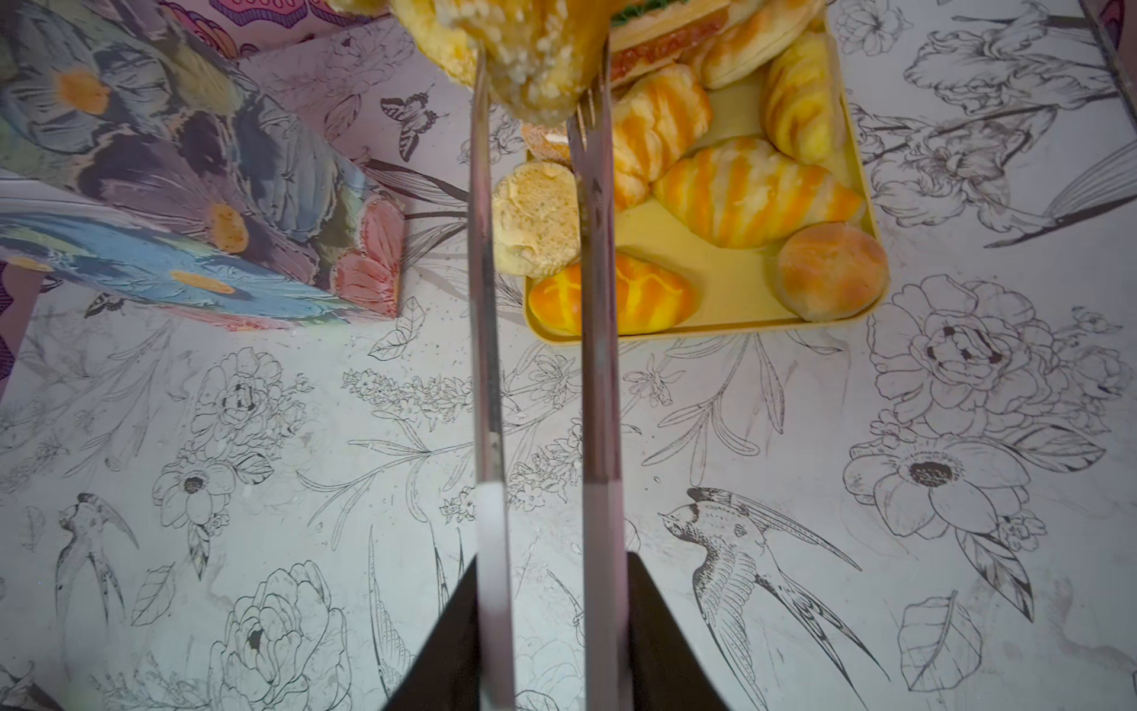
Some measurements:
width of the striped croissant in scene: 76 mm.
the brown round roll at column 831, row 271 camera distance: 263 mm.
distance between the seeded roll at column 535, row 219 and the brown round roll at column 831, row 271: 207 mm.
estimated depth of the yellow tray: 302 mm.
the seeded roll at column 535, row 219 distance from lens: 305 mm.
